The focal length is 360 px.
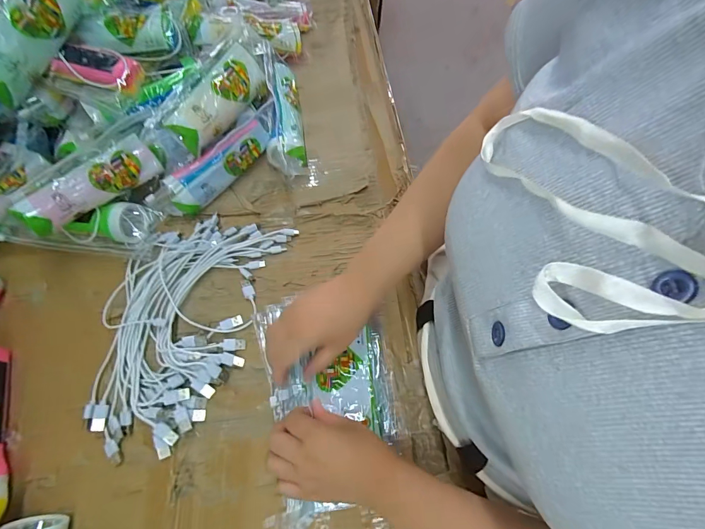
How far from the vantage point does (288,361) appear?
362 millimetres

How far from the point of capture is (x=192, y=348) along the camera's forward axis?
16.64 inches

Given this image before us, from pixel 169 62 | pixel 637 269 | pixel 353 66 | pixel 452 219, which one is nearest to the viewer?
pixel 637 269

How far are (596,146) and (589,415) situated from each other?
110 millimetres

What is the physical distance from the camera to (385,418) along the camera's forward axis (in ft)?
1.357

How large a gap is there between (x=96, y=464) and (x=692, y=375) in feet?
1.712

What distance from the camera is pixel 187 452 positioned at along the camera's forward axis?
1.313ft

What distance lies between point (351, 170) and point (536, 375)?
439mm

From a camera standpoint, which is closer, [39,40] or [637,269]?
[637,269]

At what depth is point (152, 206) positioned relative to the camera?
0.479 meters

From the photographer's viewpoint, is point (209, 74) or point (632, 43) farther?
point (209, 74)

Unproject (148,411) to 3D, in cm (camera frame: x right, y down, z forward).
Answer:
(-22.6, 16.2, 39.8)

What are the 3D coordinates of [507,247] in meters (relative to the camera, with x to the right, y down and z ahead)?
(0.079, -0.009, 0.182)

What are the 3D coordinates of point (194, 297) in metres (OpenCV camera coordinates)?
(-0.206, 0.043, 0.469)

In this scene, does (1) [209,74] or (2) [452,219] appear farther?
(1) [209,74]

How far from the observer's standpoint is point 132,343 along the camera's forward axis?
43.9 centimetres

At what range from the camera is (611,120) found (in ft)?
0.481

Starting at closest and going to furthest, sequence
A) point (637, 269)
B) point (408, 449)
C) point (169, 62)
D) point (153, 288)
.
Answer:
point (637, 269) < point (408, 449) < point (153, 288) < point (169, 62)

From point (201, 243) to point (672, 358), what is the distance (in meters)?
0.475

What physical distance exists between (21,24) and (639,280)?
649 millimetres

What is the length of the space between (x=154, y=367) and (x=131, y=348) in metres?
0.039

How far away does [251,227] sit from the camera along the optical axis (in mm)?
500

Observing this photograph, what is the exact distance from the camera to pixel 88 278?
48.6 cm
